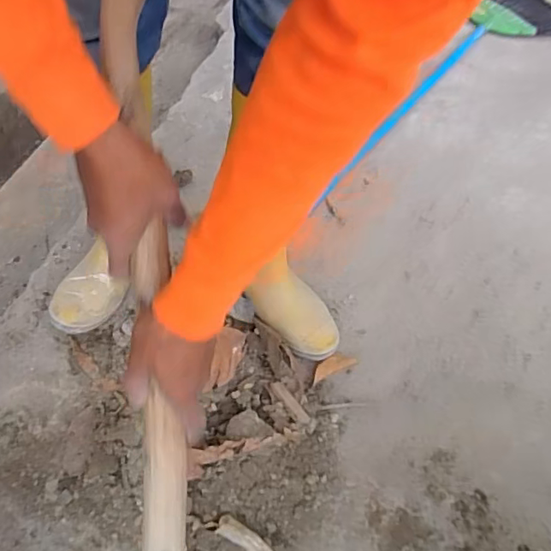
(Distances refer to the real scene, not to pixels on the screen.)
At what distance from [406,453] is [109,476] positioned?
40.3cm

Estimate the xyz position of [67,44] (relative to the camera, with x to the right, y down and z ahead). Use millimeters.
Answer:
(-151, -165, 357)

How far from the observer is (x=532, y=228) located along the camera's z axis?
100.5cm

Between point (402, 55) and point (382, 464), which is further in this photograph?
point (382, 464)

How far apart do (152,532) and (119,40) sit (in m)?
0.433

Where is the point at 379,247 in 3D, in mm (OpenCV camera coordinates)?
(162, -46, 959)

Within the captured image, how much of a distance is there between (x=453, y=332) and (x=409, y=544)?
12.44 inches

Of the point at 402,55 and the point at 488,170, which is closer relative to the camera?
the point at 402,55

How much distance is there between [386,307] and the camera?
892 mm

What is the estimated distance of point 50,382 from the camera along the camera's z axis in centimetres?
73.8

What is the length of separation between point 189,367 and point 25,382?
1.399 ft

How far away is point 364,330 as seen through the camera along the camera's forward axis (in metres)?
0.871

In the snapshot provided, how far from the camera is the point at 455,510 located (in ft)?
2.434

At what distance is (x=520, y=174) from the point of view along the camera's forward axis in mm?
1078

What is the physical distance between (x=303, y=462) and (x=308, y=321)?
0.200 metres

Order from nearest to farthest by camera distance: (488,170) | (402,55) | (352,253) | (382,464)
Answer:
(402,55) → (382,464) → (352,253) → (488,170)

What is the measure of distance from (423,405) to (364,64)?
598mm

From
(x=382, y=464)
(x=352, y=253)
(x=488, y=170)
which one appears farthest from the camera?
(x=488, y=170)

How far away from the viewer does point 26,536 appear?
0.627 meters

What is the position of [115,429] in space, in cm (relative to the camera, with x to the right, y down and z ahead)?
(-21.8, 20.7, 67.8)

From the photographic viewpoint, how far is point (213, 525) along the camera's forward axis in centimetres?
62.9

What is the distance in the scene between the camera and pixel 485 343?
877mm
